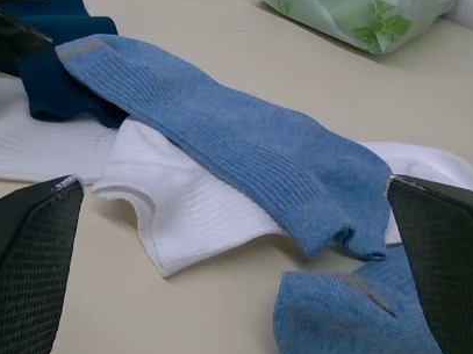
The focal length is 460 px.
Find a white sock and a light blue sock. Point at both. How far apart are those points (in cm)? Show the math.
White sock: at (195, 217), depth ≈ 20.6 cm
Light blue sock: at (317, 182), depth ≈ 23.4 cm
Difference across the image ≈ 6.4 cm
Depth difference = 23.4 − 20.6 = 2.8 cm
Distance = √(difference across the image² + depth difference²) = √(6.4² + 2.8²) = 7.0 cm
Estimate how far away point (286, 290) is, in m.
0.159
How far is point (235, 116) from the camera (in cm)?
26.6
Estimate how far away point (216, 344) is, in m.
0.172
